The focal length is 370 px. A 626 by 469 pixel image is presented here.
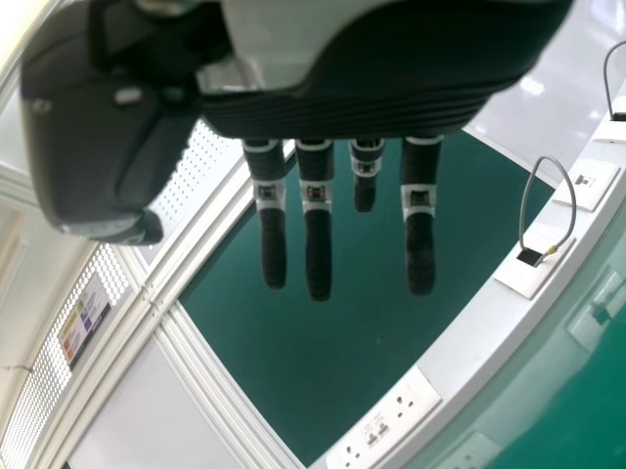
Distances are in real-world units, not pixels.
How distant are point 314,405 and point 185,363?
0.851ft

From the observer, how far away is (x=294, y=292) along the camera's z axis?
61.2cm

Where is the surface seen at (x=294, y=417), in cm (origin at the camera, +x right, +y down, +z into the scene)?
(-6.3, 29.8, 55.8)

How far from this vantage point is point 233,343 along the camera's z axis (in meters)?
0.621

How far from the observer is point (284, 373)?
580mm

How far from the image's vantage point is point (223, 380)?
1.980 feet

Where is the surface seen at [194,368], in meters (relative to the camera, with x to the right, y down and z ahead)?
(-0.256, 0.246, 0.625)

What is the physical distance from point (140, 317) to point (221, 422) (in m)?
0.275

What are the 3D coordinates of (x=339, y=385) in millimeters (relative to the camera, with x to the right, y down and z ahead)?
(10, 235, 549)

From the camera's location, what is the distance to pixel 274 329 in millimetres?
602

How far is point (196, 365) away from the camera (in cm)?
62.4

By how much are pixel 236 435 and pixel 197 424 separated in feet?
0.279

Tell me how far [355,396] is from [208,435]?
0.932ft

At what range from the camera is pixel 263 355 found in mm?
598

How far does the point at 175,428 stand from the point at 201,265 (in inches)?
12.64

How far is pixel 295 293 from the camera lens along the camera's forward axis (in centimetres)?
61.1

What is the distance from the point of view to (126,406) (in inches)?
25.75

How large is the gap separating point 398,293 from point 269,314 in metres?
0.220
